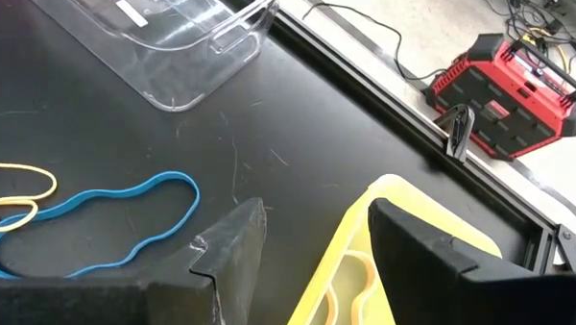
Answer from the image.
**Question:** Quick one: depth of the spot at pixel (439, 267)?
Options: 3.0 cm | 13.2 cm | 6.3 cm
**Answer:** 6.3 cm

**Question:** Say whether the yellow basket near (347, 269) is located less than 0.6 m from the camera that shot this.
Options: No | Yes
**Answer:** Yes

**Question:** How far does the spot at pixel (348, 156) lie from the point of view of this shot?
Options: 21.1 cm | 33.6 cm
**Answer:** 33.6 cm

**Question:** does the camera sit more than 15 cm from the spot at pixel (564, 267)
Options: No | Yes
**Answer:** Yes

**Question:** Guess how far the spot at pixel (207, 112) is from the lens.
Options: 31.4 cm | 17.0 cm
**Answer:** 31.4 cm

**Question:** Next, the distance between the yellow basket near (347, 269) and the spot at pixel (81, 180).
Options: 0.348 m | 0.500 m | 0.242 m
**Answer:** 0.242 m

